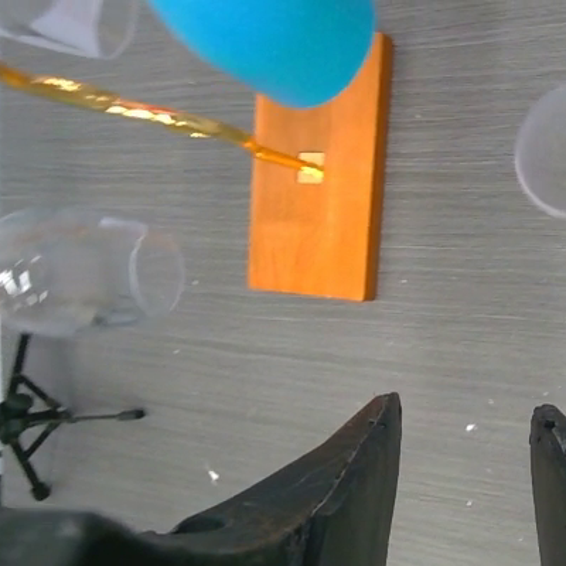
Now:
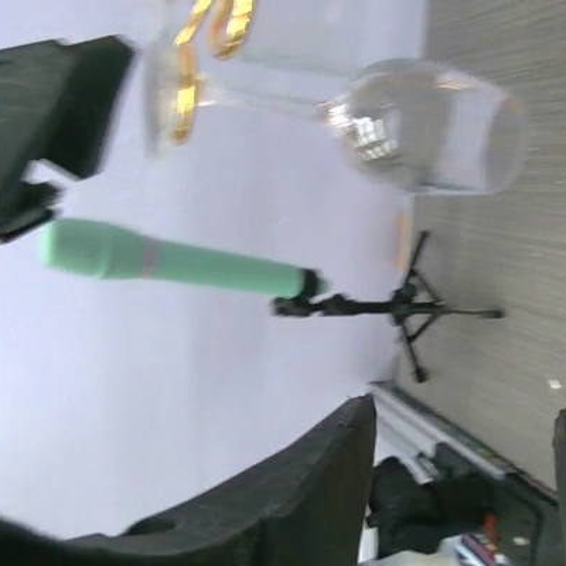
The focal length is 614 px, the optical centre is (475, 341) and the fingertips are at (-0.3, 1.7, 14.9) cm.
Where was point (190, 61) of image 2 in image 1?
out of view
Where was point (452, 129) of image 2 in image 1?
[106, 270]
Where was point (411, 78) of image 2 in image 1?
[61, 231]
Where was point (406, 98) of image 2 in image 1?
[57, 250]
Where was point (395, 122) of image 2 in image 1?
[44, 273]
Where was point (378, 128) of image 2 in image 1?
[26, 280]
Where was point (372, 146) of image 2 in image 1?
[22, 297]
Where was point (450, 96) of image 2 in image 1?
[103, 241]
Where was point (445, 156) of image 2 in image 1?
[102, 296]
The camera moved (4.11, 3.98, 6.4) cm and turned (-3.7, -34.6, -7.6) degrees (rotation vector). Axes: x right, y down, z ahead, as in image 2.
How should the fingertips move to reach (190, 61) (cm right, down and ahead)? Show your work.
Same point in image 1: out of view, so can't triangulate
Estimated depth ≈ 25.9 cm
Right of the camera ≈ -12.1 cm
Down from the camera ≈ -12.0 cm
Offset = (right, down, depth) − fingertips = (-12.1, -12.0, 25.9) − (-0.3, 1.7, 14.9) = (-11.8, -13.7, 11.0) cm
Is that point where the fingertips would close? no
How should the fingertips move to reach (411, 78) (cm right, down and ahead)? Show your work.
Same point in image 1: (61, 231)
Lens distortion: small
Without the rotation = (61, 231) rotated by (3.7, 34.6, 7.6) degrees = (495, 188)
Parallax in y = 188 − 78 = 110 px
Pixels from centre = 188 − 341 = -153 px
Depth = (focal length × move down − pixels from centre × move ahead) ÷ parallax = (614 × 3.98 − (-153) × 6.4) ÷ 110 = (2443.72 − (-979.2)) ÷ 110 = 3422.92 ÷ 110 = 31.1 cm
Right of the camera = (x − centre x) × depth ÷ focal length = (411 − 475) × 31.1 ÷ 614 = -3.2 cm
Down from the camera = (y − centre y) × depth ÷ focal length = (78 − 341) × 31.1 ÷ 614 = -13.3 cm
Offset = (right, down, depth) − fingertips = (-3.2, -13.3, 31.1) − (-0.3, 1.7, 14.9) = (-2.9, -15.0, 16.2) cm
Is that point where the fingertips would close? no
